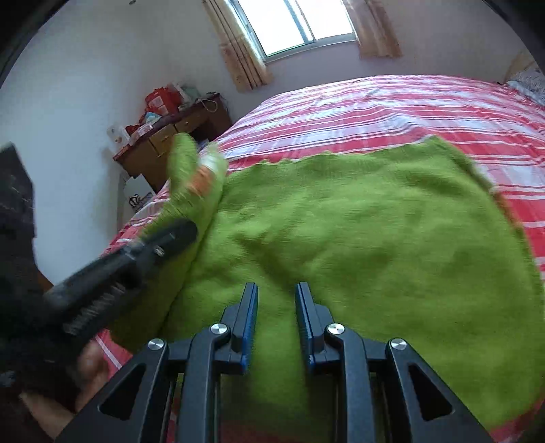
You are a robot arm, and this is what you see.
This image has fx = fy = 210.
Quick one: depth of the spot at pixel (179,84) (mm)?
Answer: 1774 mm
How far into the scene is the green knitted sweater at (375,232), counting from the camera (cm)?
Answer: 12.9 cm
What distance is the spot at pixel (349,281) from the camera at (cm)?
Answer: 11.4 cm
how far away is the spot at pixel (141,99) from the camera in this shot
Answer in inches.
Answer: 62.0 in
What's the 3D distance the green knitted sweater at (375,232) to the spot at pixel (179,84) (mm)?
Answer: 2662 mm
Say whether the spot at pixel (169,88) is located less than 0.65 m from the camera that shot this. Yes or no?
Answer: no
